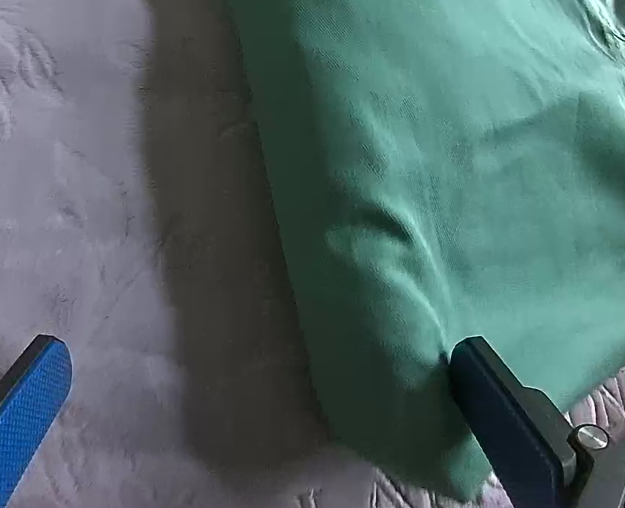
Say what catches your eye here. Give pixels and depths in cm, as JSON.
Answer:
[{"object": "large green garment", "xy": [438, 90], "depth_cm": 13.4}]

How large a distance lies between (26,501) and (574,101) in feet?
0.83

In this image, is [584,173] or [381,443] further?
[584,173]

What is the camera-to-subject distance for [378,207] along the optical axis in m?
0.12

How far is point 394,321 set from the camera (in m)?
0.11

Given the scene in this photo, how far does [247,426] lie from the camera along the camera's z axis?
131 mm

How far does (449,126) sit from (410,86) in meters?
0.02

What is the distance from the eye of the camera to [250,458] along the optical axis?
0.422 feet

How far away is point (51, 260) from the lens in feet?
0.39

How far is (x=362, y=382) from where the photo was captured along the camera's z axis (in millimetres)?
111

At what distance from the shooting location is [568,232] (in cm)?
16.1

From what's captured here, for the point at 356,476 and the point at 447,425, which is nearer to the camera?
the point at 447,425

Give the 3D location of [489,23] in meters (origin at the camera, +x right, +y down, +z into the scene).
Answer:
(0.070, -0.084, 0.147)

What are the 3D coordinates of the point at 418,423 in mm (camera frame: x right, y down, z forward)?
(27, 42, 106)

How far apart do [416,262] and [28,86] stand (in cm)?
13.8

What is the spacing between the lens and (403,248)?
0.379 ft

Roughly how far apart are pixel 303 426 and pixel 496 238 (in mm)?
87
